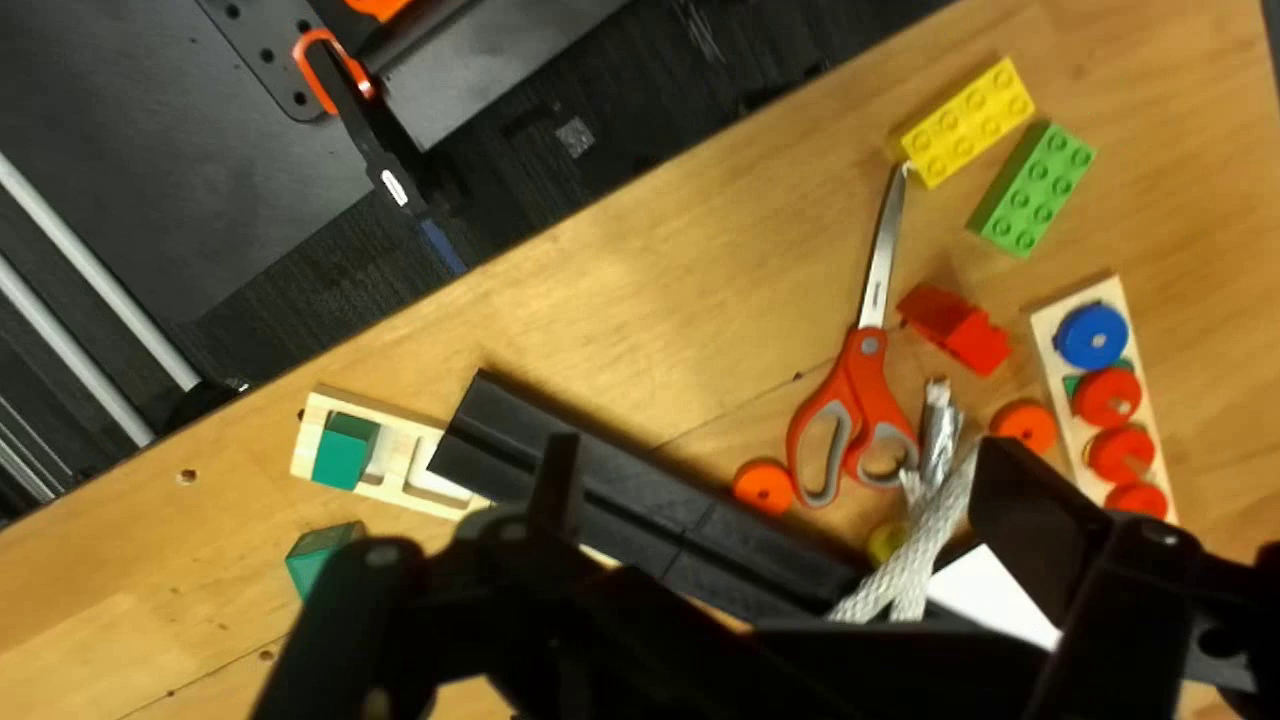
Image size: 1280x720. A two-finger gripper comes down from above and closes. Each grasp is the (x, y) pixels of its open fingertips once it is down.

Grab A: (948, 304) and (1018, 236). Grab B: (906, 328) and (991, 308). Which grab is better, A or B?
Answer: B

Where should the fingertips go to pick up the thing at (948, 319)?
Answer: [[918, 359], [987, 296]]

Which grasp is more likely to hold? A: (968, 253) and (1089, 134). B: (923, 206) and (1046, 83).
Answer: A

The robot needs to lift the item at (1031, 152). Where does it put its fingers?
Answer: [[974, 252], [1065, 119]]

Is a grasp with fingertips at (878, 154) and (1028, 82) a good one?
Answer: Yes

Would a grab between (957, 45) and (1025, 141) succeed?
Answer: No

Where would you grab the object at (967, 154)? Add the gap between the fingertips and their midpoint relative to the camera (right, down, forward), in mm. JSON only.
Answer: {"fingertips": [[929, 79], [977, 165]], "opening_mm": 54, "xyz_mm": [162, -127, 385]}

